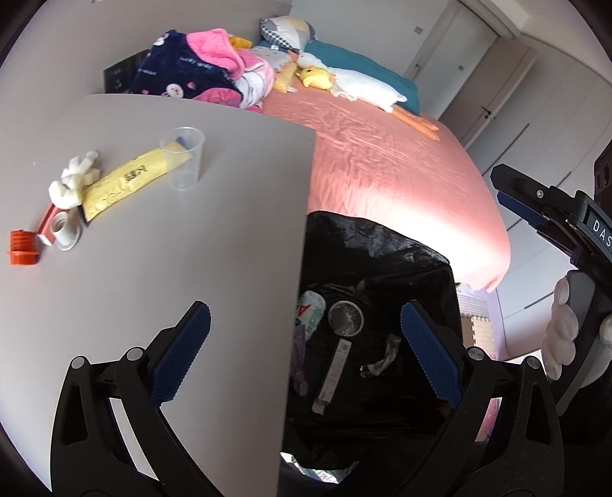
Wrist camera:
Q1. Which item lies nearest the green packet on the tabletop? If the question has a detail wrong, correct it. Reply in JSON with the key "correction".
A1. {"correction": "The packet on the tabletop is yellow, not green; the cup stands right at one end of it."}

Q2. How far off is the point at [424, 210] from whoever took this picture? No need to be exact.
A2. roughly 35in

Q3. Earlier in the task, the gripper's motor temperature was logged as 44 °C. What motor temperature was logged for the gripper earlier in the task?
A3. The gripper's motor temperature was logged as 44 °C.

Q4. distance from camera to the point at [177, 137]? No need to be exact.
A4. roughly 8in

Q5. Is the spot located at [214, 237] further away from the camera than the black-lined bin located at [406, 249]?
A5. no

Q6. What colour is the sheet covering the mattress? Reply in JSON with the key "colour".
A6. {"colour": "pink"}

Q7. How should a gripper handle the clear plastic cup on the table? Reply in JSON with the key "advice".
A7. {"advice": "Grip it gently by the sides, because thin plastic can crush or tip over easily."}

